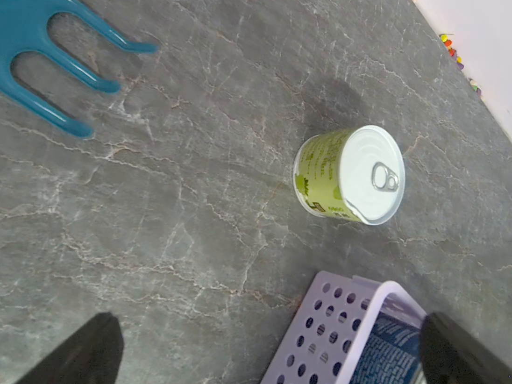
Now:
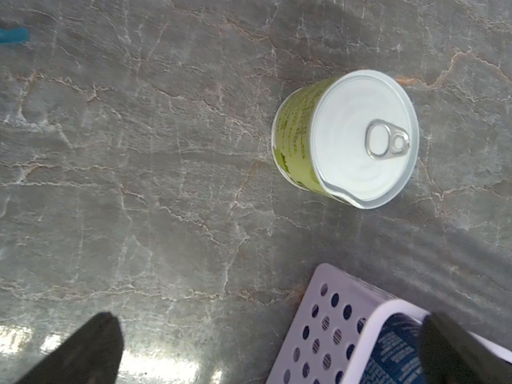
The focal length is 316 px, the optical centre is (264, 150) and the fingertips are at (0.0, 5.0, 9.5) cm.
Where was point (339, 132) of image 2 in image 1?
[357, 164]
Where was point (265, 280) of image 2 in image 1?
[274, 285]
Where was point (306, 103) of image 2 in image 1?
[332, 141]
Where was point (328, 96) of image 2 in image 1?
[353, 137]
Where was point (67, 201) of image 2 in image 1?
[139, 182]
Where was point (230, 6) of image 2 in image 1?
[279, 65]
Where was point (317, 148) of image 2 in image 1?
[343, 171]
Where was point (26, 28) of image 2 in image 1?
[148, 44]
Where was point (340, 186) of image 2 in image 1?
[354, 203]
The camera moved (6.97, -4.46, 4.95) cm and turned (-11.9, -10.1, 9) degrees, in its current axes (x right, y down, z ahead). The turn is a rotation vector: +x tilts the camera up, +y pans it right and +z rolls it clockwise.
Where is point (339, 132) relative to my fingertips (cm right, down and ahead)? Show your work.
Same point in image 1: (357, 164)
Lens distortion: small
Without the rotation = (357, 164) rotated by (11.9, 10.1, -9) degrees = (420, 76)
Shift in x = 420 - 339 = 81 px
Pixels from centre = 420 - 264 = 156 px
Depth = (focal length · move right - pixels from centre · move ahead) / shift = (316 · 6.97 - 156 · 4.95) / 81 = (2202.52 - 772.2) / 81 = 1430.32 / 81 = 17.7 cm
Right of the camera = (x - centre x) · depth / focal length = (339 - 264) · 17.7 / 316 = 4.2 cm
Down from the camera = (y - centre y) · depth / focal length = (132 - 150) · 17.7 / 316 = -1.0 cm
From the fingertips = (right, down, depth) - fingertips = (4.2, -1.0, 17.7) - (0.0, 5.0, 9.5) = (4.2, -6.0, 8.2) cm
Would the fingertips close on that exact spot? no
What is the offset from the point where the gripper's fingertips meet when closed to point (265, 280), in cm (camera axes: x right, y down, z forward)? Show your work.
Same point in image 1: (274, 285)
Lens distortion: small
Without the rotation = (274, 285) rotated by (11.9, 10.1, -9) degrees = (344, 208)
Shift in x = 344 - 265 = 79 px
Pixels from centre = 344 - 264 = 80 px
Depth = (focal length · move right - pixels from centre · move ahead) / shift = (316 · 6.97 - 80 · 4.95) / 79 = (2202.52 - 396) / 79 = 1806.52 / 79 = 22.9 cm
Right of the camera ≈ 0.0 cm
Down from the camera ≈ 8.8 cm
From the fingertips = (right, down, depth) - fingertips = (0.0, 8.8, 22.9) - (0.0, 5.0, 9.5) = (0.0, 3.8, 13.4) cm
Would the fingertips close on that exact spot? no
